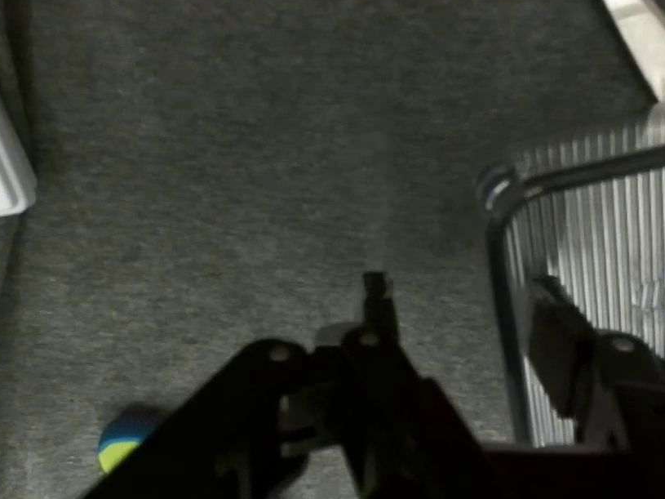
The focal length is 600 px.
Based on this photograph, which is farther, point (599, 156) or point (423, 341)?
point (423, 341)

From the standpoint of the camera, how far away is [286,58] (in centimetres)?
15.9

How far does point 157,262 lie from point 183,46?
0.212ft

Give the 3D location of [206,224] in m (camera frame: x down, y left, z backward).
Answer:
(-0.008, 0.038, -0.180)

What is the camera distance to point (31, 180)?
0.546ft

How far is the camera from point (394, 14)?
15.4 centimetres

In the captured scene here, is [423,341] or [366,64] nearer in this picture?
[366,64]

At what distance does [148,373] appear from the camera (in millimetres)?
204

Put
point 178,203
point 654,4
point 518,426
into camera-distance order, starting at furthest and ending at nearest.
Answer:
point 518,426
point 178,203
point 654,4

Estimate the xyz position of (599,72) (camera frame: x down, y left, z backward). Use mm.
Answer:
(-48, -72, -160)

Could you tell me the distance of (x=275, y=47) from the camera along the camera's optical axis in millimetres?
158

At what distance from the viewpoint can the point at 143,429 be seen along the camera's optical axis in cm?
20.6

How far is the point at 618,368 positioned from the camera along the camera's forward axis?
0.115 metres

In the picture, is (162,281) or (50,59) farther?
(162,281)

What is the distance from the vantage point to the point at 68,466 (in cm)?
22.2

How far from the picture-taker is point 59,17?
156 millimetres

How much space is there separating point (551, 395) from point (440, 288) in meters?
0.054

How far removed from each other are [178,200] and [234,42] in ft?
0.157

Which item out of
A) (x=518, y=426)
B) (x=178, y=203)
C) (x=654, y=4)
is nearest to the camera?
(x=654, y=4)

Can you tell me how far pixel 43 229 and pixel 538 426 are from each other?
0.167 m

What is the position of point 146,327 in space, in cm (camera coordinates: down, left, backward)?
(2.5, 6.0, -19.5)

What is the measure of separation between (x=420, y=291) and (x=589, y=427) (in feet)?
0.245

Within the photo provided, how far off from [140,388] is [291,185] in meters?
0.091
